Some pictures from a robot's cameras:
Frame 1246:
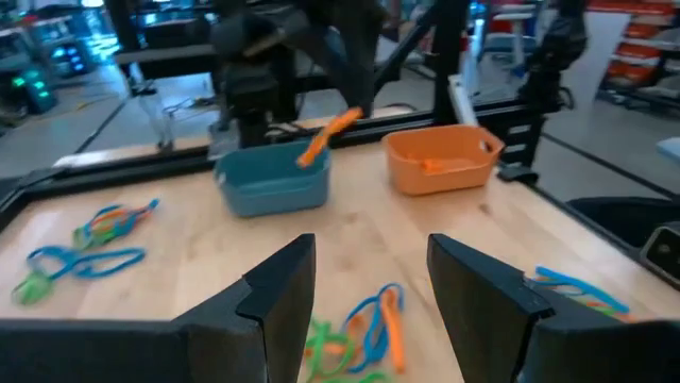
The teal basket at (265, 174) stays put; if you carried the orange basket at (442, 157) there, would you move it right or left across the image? Left.
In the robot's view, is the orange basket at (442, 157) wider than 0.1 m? Yes.
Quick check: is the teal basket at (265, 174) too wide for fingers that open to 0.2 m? No.
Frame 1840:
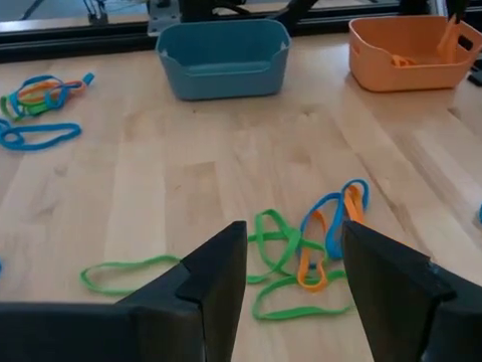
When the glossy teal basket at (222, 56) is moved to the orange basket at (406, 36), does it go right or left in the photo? Right.
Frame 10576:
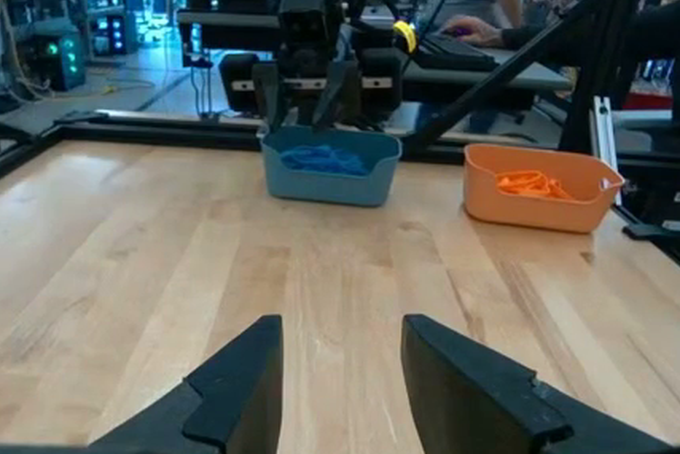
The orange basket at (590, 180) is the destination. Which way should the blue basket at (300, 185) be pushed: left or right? Right.
